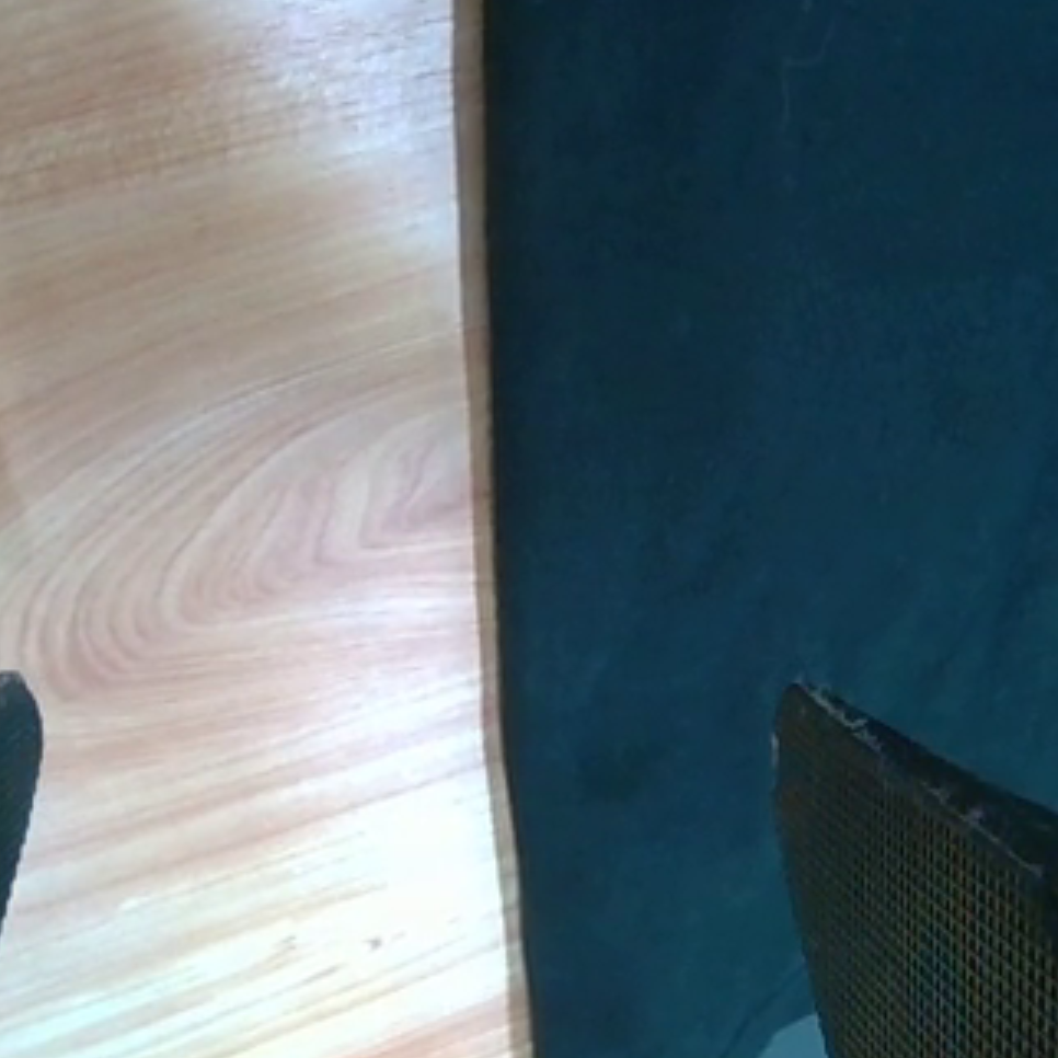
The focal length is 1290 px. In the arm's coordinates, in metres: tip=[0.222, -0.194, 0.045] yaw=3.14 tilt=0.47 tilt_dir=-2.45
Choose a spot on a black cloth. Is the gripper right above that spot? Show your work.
Black cloth: pixel (967, 100)
Where the gripper would land: (304, 547)
Gap right in the image ≈ 0.092 m
Gap up in the image ≈ 0.055 m
Image right, in the arm's axes = (cos(yaw), sin(yaw)) = (cos(3.14), sin(3.14)) = (-1.000, 0.002)
Image up, in the arm's axes = (-sin(yaw), cos(yaw)) = (-0.002, -1.000)
Move = gap right × image right + gap up × image up = 0.092 × (-1.000, 0.002) + 0.055 × (-0.002, -1.000) = (-0.092, -0.055) m
Target = tip + move = (0.222, -0.194) + (-0.092, -0.055) = (0.130, -0.249) m
Length of the move = √((-0.092)² + (-0.055)²) = 0.107 m
Lined up (within 0.02 m)? 0.107 ≥ 0.02, so no
